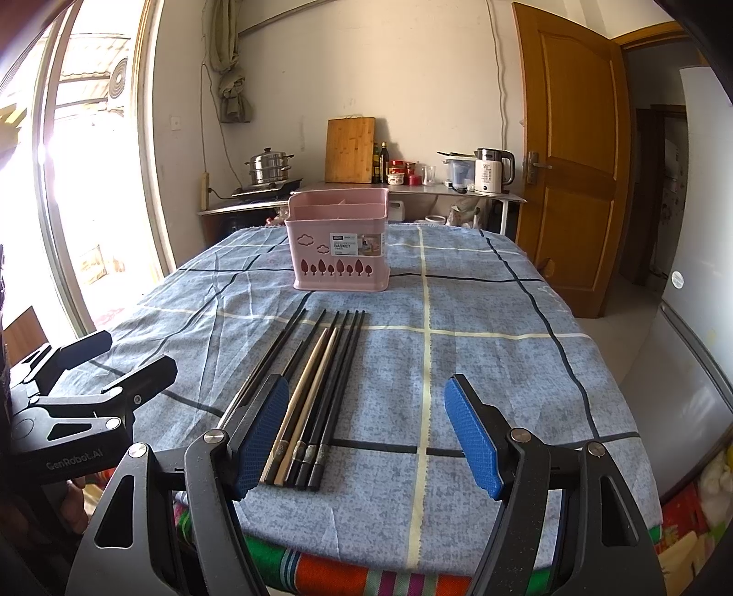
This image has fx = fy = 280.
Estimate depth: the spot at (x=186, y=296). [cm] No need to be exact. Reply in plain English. The depth is 43 cm.
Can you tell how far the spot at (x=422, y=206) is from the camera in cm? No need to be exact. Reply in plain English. Somewhere near 170 cm.
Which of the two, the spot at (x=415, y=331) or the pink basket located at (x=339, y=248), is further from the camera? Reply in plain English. The pink basket located at (x=339, y=248) is the more distant one.
